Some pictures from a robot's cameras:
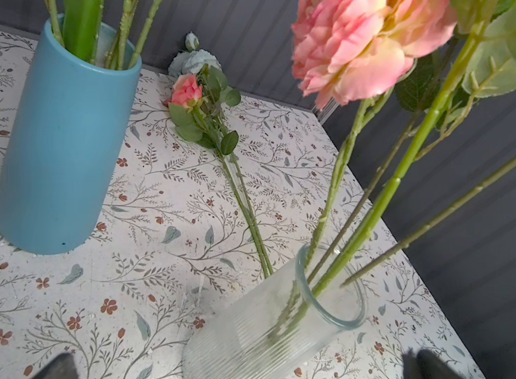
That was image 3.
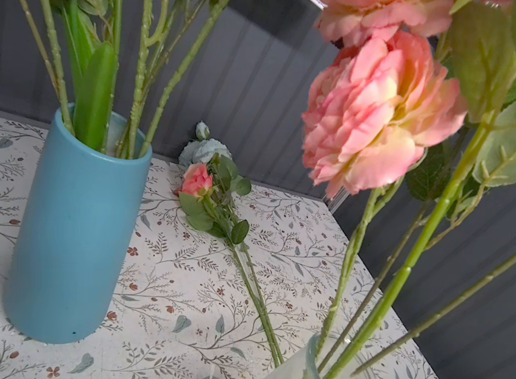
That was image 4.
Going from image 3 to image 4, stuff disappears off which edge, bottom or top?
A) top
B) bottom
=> B)
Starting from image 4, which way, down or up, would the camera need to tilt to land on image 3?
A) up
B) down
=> B)
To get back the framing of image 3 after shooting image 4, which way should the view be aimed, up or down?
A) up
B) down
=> B)
